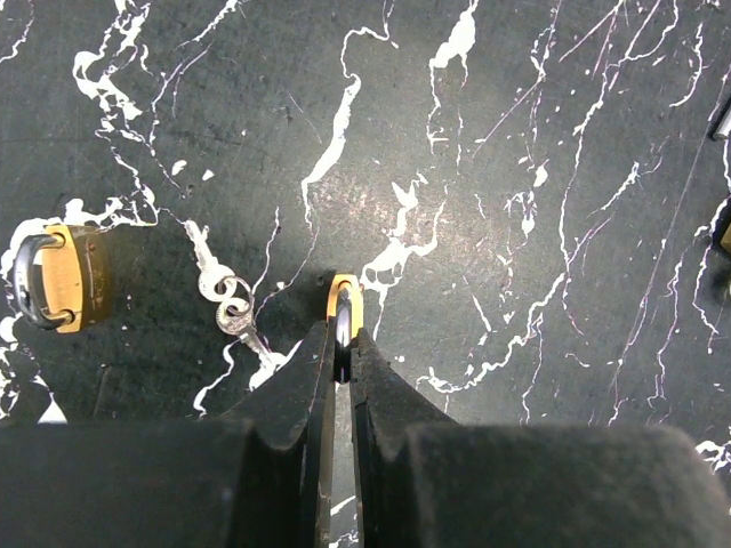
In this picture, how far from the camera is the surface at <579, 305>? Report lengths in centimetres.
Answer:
approximately 22.9 cm
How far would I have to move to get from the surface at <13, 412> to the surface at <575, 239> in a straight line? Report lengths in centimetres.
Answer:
approximately 24.9 cm
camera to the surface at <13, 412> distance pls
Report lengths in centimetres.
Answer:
approximately 19.0 cm
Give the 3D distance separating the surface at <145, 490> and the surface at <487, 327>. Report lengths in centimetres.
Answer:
approximately 20.3 cm
